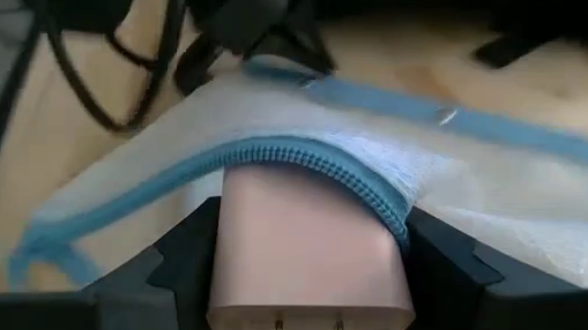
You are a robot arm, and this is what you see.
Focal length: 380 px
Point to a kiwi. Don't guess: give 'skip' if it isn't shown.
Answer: skip
